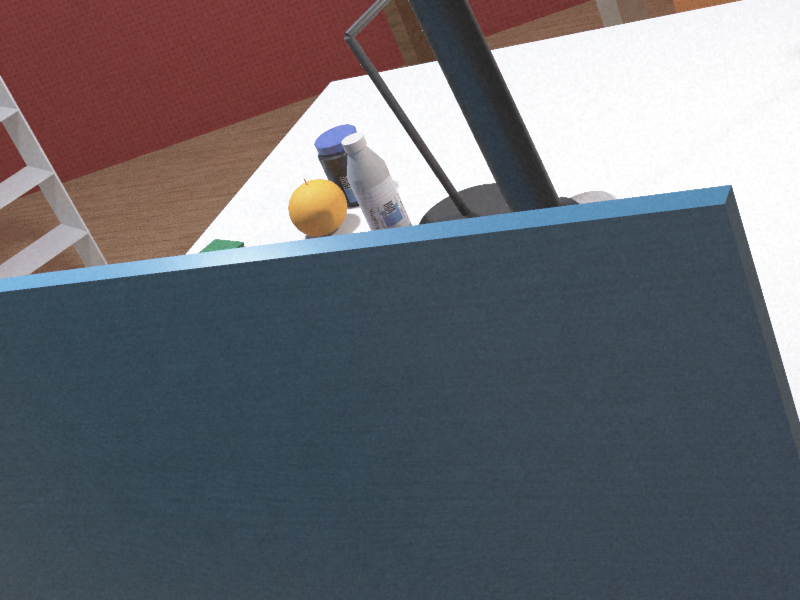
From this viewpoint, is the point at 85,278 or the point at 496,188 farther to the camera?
the point at 496,188

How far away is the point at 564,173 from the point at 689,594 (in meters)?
0.902

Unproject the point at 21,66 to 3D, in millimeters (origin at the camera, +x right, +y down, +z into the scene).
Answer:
(-1359, -839, 4834)

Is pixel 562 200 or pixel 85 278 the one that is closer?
pixel 85 278

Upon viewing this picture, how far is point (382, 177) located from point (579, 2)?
3.083 metres

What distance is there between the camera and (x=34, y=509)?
46.62 inches

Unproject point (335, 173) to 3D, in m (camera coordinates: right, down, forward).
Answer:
(-0.090, -0.177, 1.880)

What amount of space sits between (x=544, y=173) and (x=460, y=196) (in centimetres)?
48.7

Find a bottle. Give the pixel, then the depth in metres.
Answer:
[373, 186], 1.718 metres

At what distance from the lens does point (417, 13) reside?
1.165 meters

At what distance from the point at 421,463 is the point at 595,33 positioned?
1.305 metres

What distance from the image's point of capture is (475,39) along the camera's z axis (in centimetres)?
116.9

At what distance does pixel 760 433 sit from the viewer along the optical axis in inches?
32.40

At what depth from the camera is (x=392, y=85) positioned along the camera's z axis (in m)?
2.251

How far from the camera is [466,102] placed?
1191 millimetres

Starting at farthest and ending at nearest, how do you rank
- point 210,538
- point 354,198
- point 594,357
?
point 354,198 → point 210,538 → point 594,357

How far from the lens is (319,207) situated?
1.822m

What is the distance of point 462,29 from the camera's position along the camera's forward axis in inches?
45.73
